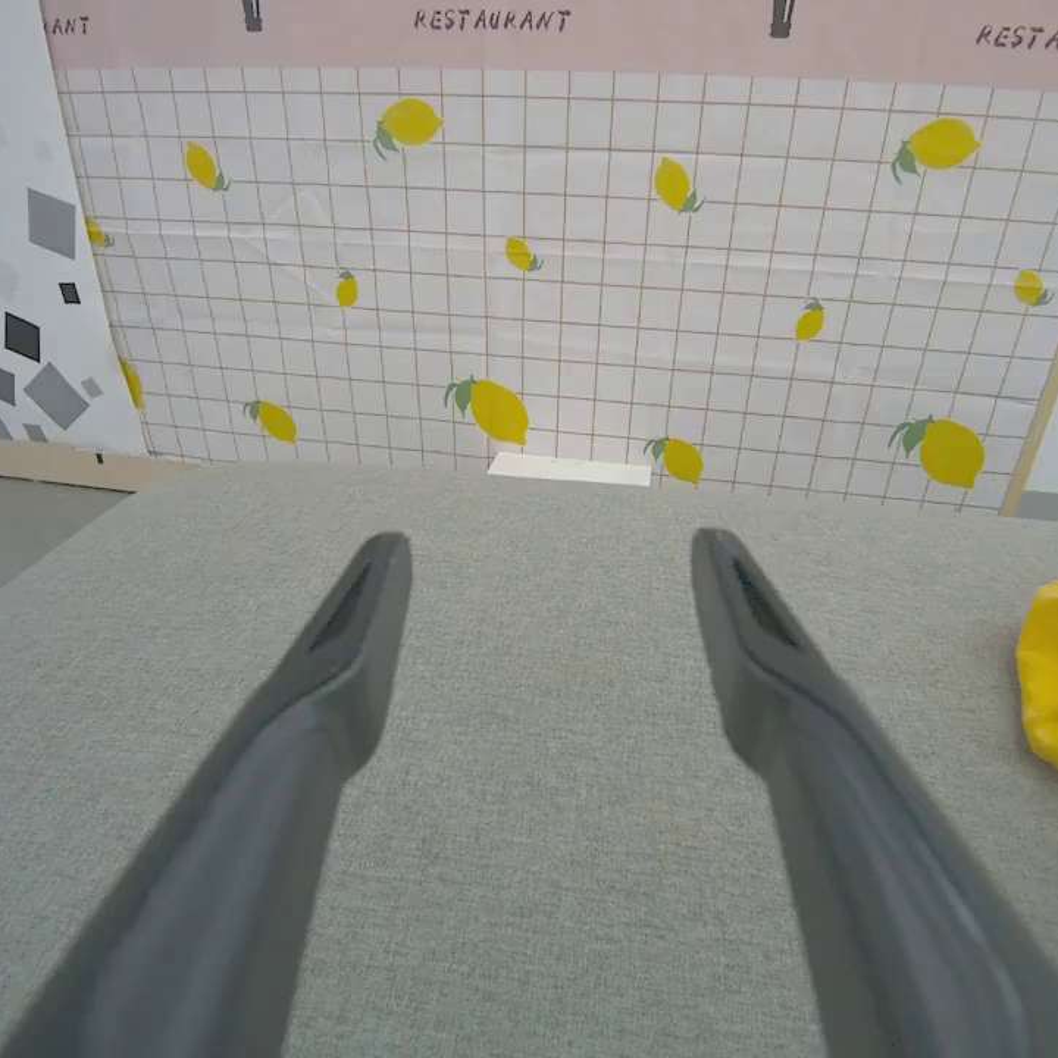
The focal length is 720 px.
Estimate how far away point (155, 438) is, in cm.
109.7
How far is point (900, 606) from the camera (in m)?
0.34
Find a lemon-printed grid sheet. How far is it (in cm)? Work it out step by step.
Position in the image: (745, 266)
Edges: (572, 456), (596, 73)
Size in pixels = √((596 - 572)² + (456 - 73)²) = 384 px
Actual size ≈ 45.3 cm
Distance from the camera = focal length · actual size / size in pixels = 720 · 45.3 / 384 = 84.9 cm
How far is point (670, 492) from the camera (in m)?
0.46
